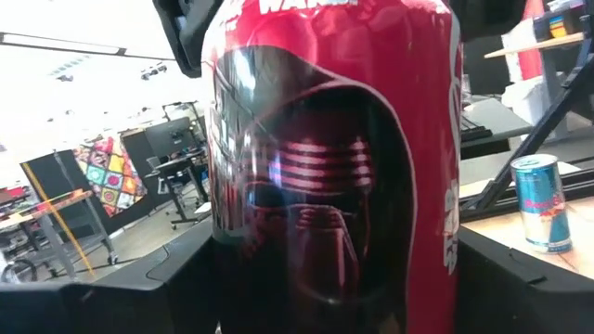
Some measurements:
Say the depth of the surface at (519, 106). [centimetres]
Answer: 273.7 centimetres
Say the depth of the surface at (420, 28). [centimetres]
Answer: 6.2 centimetres
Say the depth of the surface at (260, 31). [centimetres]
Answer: 6.4 centimetres
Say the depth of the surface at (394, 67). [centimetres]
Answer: 6.2 centimetres
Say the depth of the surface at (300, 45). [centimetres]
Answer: 6.2 centimetres
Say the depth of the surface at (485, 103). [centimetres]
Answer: 119.0 centimetres
